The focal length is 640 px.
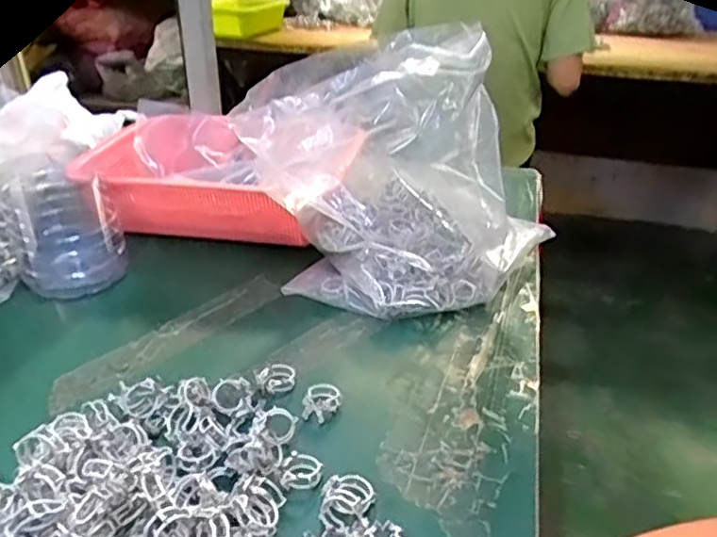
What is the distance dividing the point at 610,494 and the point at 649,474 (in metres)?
0.102

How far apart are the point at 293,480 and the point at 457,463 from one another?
108 millimetres

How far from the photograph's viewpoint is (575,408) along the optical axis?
147.1cm

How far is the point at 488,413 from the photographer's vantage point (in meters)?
0.463

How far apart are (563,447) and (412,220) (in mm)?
958

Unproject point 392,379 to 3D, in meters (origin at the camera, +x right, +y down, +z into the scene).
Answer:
(0.027, 0.086, 0.498)

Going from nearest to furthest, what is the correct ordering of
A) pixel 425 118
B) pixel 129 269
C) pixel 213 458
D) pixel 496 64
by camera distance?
pixel 213 458 → pixel 425 118 → pixel 129 269 → pixel 496 64

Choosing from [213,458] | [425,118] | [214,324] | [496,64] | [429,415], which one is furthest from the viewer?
[496,64]

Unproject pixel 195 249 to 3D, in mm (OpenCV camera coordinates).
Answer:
(-174, -21, 687)

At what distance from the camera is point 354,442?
43.8cm

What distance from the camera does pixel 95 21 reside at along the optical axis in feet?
6.256

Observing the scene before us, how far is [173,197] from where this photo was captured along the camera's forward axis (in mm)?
654

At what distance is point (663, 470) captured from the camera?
1316 millimetres

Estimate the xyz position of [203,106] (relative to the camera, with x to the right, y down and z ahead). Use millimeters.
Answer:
(-194, -202, 800)

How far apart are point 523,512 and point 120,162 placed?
60.5 centimetres

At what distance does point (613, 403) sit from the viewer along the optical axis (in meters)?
1.516

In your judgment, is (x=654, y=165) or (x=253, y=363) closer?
(x=253, y=363)

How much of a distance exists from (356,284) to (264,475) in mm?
211

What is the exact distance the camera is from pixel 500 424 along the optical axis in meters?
0.454

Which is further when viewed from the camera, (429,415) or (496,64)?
(496,64)

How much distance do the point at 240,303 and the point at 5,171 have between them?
30.9 centimetres

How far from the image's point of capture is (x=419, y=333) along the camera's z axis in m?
0.553
